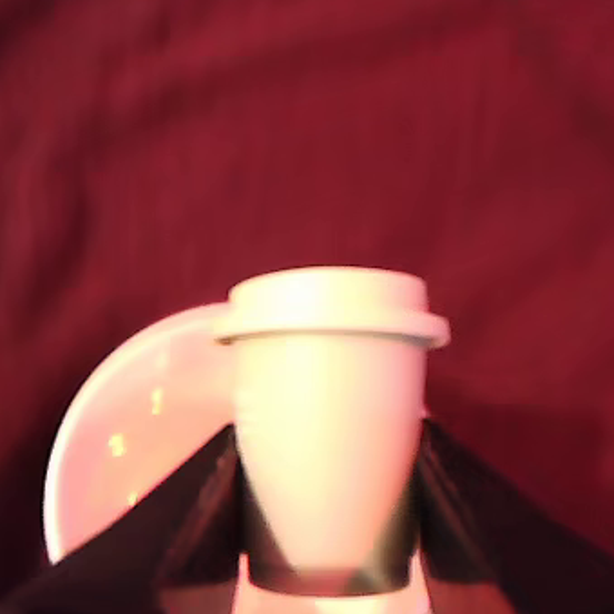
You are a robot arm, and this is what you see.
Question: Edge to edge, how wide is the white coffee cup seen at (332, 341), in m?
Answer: 0.026 m.

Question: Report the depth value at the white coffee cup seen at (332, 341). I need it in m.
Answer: 0.105 m.

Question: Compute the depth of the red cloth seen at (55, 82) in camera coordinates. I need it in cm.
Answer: 30.3 cm.

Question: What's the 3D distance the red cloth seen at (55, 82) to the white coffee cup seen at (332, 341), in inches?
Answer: 9.1 in.

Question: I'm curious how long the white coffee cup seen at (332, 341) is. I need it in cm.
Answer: 3.7 cm.

